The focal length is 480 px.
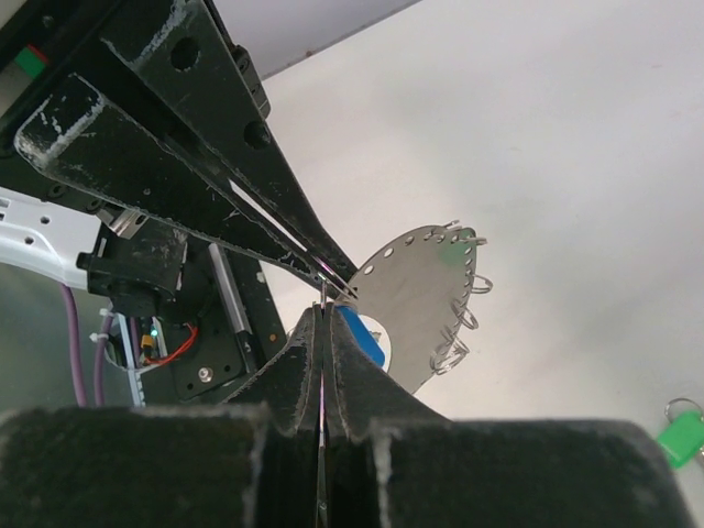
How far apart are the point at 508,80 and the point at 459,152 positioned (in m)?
0.10

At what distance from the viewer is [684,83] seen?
47.6 centimetres

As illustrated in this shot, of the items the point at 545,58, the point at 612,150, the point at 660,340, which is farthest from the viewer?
the point at 545,58

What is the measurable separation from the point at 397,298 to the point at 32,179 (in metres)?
0.12

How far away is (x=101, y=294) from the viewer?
37.1 cm

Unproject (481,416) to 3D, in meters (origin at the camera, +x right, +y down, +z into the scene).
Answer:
(0.104, 0.124, 0.390)

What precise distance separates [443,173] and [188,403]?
33.8 cm

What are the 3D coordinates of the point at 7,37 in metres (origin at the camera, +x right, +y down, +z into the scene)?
(-0.072, -0.047, 0.094)

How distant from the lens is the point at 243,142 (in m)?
0.13

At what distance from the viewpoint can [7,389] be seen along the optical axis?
488 mm

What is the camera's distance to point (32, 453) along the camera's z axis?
3.0 centimetres

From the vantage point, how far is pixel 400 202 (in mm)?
486

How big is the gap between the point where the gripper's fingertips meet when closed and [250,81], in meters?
0.09

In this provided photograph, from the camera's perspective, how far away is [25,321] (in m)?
0.52

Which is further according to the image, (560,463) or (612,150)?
(612,150)

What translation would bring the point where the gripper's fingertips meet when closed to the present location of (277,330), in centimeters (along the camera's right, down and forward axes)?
(-6.4, 4.9, 31.6)

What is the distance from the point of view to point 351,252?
0.47m

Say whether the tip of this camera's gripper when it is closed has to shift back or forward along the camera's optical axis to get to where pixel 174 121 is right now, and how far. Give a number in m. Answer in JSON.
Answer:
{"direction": "back", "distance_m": 0.032}

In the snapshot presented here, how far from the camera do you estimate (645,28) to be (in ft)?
1.68

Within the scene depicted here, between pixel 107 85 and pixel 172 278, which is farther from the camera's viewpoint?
pixel 172 278

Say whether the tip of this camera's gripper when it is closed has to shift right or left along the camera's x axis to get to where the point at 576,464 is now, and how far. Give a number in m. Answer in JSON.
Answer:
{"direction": "right", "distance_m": 0.024}

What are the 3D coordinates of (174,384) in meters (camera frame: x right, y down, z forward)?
(-0.171, 0.116, 0.448)

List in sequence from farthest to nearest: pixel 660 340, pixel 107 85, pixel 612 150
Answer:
pixel 612 150, pixel 660 340, pixel 107 85

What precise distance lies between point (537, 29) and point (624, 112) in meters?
0.14

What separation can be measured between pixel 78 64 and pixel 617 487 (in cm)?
11.5

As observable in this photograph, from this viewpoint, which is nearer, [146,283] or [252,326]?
[146,283]

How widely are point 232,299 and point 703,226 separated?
42.9cm
